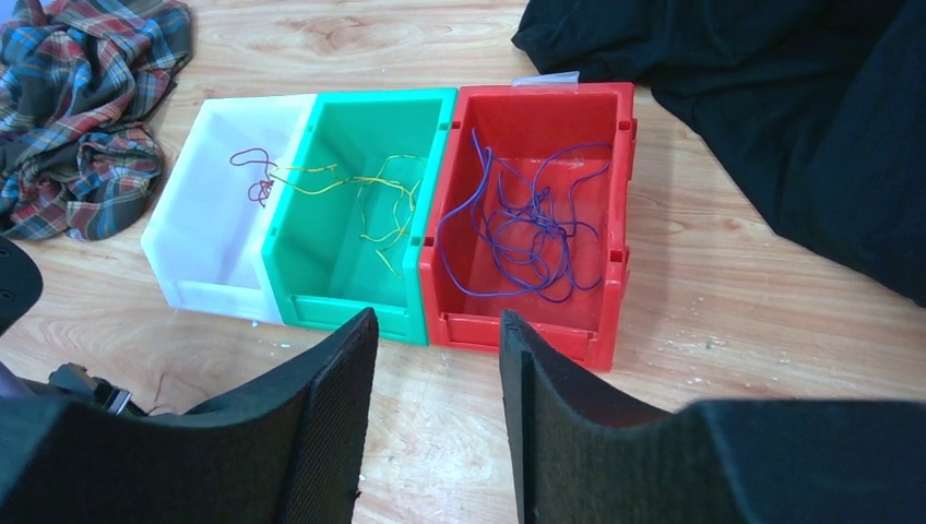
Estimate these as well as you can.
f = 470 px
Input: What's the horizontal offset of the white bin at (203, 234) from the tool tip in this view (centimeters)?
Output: My estimate is 22.2cm to the left.
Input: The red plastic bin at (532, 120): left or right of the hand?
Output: Easy: right.
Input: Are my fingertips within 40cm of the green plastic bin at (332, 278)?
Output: Yes.
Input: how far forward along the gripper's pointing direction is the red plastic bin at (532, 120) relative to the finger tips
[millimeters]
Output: 218mm ahead.
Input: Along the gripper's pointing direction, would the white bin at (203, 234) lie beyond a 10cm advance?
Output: Yes.
